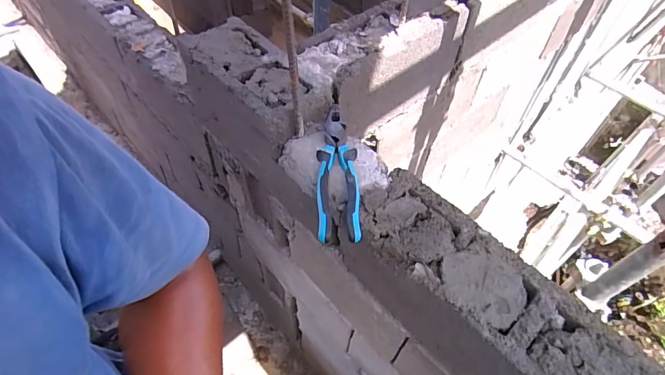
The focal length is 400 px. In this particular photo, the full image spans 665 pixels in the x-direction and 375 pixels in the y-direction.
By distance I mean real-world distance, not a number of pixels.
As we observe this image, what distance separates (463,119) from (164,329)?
3.565 ft

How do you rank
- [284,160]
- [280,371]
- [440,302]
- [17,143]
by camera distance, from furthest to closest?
[280,371] → [284,160] → [440,302] → [17,143]

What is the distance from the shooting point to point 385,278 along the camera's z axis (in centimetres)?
55.2

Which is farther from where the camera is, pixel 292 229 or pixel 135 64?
pixel 135 64

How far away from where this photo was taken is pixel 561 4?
4.123 feet

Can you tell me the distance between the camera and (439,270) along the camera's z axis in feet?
1.636

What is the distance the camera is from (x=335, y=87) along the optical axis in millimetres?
661

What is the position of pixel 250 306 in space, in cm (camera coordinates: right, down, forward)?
(-30.6, 44.5, 150.3)

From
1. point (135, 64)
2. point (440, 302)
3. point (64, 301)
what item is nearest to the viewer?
point (64, 301)

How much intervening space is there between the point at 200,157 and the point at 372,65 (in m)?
0.529

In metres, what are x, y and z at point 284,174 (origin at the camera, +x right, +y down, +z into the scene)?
(-0.074, -0.021, 0.620)

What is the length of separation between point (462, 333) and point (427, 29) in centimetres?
53.9

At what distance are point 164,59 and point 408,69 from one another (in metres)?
0.596

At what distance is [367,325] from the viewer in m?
0.731

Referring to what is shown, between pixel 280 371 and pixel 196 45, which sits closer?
pixel 196 45

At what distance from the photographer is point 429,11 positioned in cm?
77.4

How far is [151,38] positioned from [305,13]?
1698mm

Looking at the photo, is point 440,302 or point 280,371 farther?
point 280,371

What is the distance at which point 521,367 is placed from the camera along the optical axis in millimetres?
427

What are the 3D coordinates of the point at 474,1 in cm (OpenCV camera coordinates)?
(29.7, -38.9, 82.7)

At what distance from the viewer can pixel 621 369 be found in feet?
1.420

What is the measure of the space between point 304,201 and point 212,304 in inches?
10.58

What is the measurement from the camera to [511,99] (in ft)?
4.861
